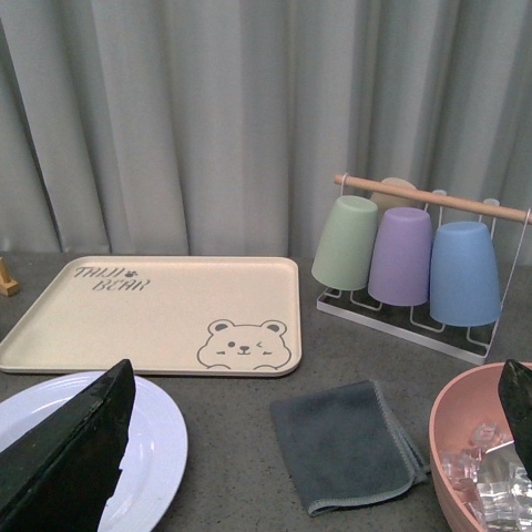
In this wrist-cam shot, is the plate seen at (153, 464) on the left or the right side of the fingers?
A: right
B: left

B

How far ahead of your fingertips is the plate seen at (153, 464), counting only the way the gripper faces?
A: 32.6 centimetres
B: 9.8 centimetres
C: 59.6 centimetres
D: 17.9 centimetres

D

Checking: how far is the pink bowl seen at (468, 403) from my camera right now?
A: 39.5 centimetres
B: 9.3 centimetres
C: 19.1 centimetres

A

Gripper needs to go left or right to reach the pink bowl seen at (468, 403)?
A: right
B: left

A

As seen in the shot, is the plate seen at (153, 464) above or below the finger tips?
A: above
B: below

B

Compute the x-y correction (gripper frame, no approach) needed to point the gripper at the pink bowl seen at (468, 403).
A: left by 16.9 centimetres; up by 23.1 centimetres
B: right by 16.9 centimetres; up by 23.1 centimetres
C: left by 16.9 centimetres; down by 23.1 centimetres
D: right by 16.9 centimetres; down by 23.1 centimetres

D

